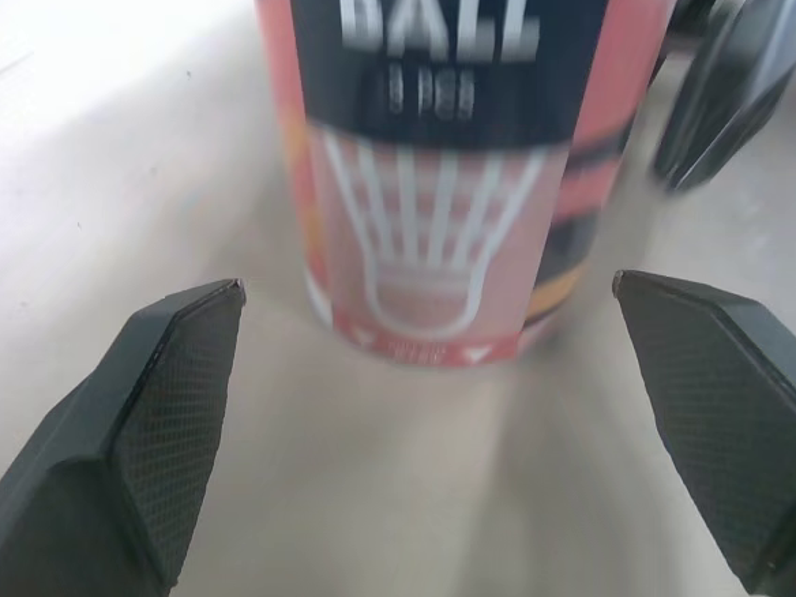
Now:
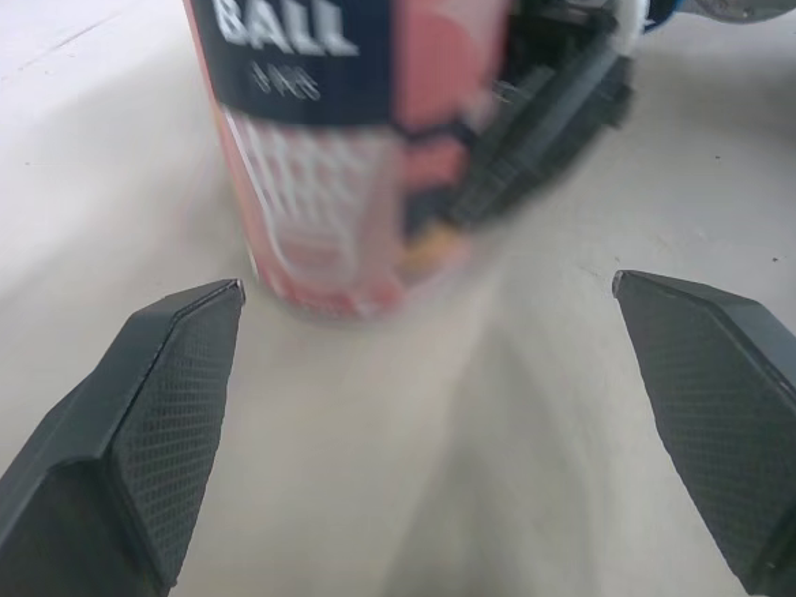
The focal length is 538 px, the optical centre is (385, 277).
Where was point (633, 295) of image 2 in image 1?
on the gripper
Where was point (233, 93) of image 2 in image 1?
moved
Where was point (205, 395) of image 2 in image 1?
on the gripper
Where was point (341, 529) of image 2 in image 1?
out of view
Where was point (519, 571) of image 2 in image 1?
out of view
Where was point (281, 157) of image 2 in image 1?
moved
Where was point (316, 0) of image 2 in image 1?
moved
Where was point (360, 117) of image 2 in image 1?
moved
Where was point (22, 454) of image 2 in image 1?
on the gripper
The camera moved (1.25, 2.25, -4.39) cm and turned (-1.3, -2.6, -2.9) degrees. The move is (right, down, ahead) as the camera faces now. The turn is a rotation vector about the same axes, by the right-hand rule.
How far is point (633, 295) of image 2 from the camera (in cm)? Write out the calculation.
Same point in image 1: it moves with the camera, so can't triangulate
Depth by eye ≈ 9.7 cm
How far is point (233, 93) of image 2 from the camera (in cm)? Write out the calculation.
Same point in image 1: it moved, so can't triangulate
Depth by eye ≈ 9.7 cm
